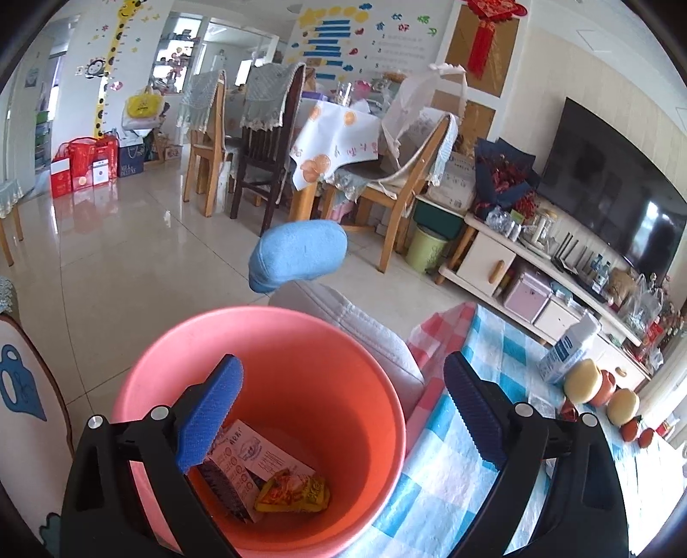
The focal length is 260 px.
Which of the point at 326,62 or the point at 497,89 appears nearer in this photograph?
the point at 497,89

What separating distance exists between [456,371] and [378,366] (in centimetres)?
12.5

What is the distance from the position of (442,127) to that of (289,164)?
2.440ft

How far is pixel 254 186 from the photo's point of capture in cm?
139.3

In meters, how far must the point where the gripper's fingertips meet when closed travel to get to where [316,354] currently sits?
0.12

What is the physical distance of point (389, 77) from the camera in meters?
1.27

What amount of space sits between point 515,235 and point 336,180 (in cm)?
97.7

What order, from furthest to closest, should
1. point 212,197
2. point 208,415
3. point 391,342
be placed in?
point 212,197 → point 391,342 → point 208,415

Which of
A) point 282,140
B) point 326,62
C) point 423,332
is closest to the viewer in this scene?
point 423,332

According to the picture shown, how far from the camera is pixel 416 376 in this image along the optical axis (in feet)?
0.96

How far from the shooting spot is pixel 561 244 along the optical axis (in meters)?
1.22

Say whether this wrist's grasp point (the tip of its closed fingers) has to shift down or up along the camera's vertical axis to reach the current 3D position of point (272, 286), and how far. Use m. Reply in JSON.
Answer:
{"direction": "up", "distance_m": 0.030}

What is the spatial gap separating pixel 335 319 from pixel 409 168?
3.451 feet

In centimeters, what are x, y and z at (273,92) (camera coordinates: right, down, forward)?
(-32.1, -85.6, 92.6)

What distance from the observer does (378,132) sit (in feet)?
3.67

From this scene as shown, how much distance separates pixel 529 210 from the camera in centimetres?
121.8

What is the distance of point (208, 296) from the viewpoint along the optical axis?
36.90 inches

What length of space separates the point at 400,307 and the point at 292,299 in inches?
36.38

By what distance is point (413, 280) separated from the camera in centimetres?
146.0

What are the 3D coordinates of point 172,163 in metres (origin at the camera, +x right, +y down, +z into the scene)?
(-1.957, -1.362, 2.295)

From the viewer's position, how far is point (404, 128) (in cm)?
95.1

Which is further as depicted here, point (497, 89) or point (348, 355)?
point (497, 89)

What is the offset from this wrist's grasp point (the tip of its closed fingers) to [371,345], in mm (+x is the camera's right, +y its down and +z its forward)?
(31, 39, 181)

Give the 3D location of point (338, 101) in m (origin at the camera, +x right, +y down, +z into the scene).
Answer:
(-0.029, -0.843, 1.012)

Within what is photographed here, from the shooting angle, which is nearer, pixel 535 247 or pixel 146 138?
pixel 535 247

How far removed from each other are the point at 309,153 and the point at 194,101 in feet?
2.88

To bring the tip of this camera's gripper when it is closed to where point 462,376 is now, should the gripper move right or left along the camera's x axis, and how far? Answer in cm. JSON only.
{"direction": "right", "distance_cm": 4.6}
